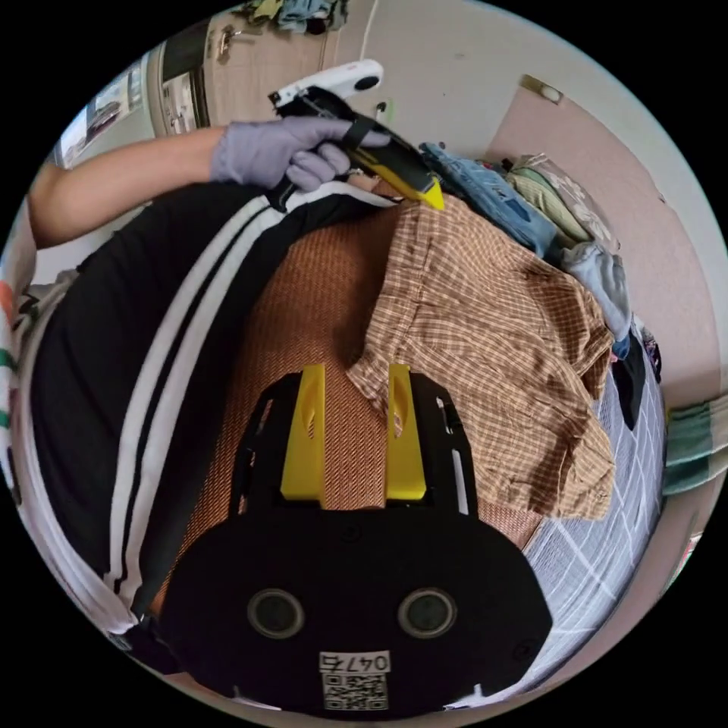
The shorts near (494,334) is at a depth of 26 cm.
In this image, the depth of the point at (506,437) is roughly 23 cm.
The point at (440,453) has a depth from the camera of 7 cm.
The range from the camera to the point at (467,355) is 25 cm.
In this image, the depth of the point at (535,475) is roughly 22 cm.
